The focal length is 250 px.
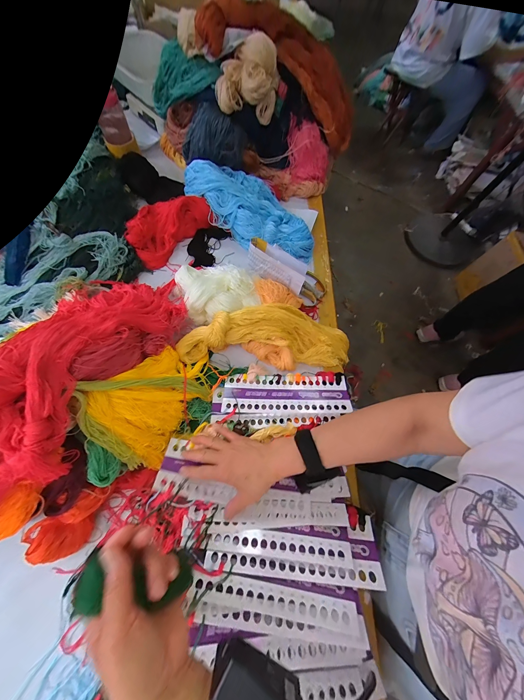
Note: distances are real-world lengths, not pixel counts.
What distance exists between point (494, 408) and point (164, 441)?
1.487 ft

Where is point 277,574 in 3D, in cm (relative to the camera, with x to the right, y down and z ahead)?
(2.0, 30.3, 35.0)

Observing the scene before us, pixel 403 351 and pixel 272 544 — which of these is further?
pixel 403 351

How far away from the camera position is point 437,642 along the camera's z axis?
0.218m

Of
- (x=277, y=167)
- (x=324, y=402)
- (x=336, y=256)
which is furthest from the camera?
(x=336, y=256)

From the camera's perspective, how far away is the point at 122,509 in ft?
1.437

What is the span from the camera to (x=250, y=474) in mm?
366

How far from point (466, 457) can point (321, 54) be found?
994 mm

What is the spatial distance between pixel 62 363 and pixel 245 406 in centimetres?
29.7

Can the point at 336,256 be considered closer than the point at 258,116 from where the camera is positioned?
No

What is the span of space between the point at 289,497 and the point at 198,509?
145 millimetres

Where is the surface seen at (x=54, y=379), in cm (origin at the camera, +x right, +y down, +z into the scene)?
(-28.1, 4.0, 33.5)

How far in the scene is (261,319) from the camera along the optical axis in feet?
1.708

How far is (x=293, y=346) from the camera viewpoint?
0.556m

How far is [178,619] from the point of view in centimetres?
22.4

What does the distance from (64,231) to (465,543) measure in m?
0.823

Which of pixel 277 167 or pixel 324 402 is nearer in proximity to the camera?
pixel 324 402

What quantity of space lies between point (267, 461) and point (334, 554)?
0.156 m

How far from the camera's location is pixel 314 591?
13.49 inches

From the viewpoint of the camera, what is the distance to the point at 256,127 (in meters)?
0.682

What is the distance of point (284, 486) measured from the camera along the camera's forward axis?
41.3 cm

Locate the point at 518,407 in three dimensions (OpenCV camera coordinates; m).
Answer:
(0.220, 0.049, 0.224)

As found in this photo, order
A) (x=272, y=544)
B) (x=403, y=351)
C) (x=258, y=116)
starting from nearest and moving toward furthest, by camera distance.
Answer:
(x=272, y=544) < (x=258, y=116) < (x=403, y=351)
